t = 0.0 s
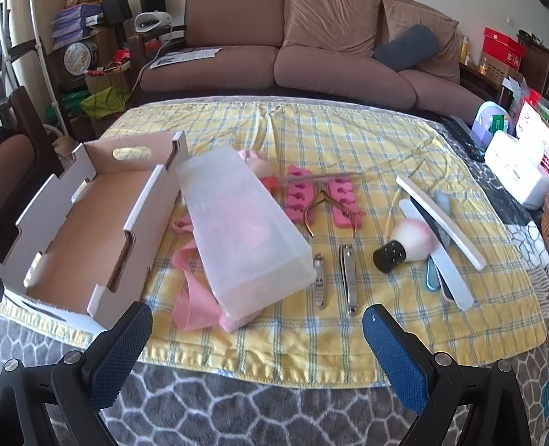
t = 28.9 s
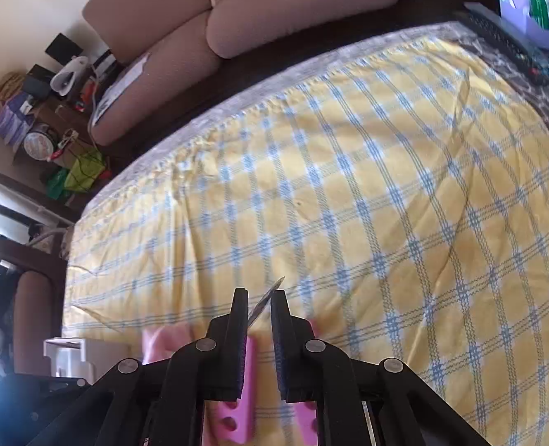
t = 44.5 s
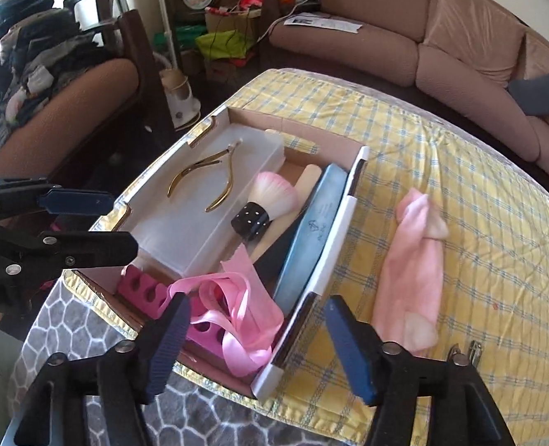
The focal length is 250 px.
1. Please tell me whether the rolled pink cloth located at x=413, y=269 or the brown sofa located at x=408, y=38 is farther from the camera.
The brown sofa
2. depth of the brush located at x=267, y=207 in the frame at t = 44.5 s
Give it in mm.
228 millimetres
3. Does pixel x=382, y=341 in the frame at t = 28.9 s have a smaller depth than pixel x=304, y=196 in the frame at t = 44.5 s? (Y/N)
Y
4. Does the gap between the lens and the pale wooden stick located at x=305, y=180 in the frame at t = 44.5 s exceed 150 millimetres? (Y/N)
Y
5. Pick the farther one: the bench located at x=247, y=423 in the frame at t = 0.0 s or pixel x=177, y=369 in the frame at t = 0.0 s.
Pixel x=177, y=369 in the frame at t = 0.0 s
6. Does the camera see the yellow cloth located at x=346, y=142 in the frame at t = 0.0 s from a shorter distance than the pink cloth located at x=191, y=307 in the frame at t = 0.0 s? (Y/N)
N
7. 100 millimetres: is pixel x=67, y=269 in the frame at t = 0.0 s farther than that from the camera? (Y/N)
Y
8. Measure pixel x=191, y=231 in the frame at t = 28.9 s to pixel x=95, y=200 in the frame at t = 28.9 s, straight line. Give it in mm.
330 millimetres
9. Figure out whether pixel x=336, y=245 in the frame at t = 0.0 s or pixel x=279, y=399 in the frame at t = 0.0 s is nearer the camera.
Pixel x=279, y=399 in the frame at t = 0.0 s
